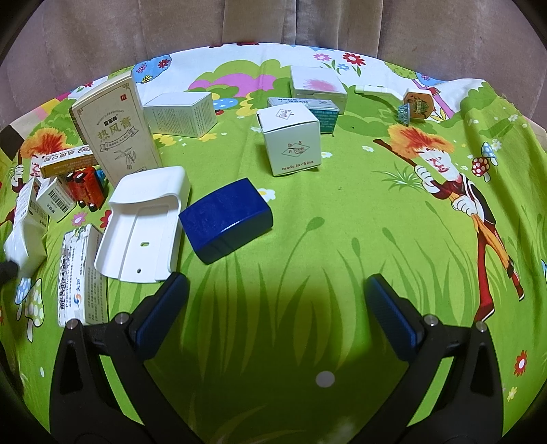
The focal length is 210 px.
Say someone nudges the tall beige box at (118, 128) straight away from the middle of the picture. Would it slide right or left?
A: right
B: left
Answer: B
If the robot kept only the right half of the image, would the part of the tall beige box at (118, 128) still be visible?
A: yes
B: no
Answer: B
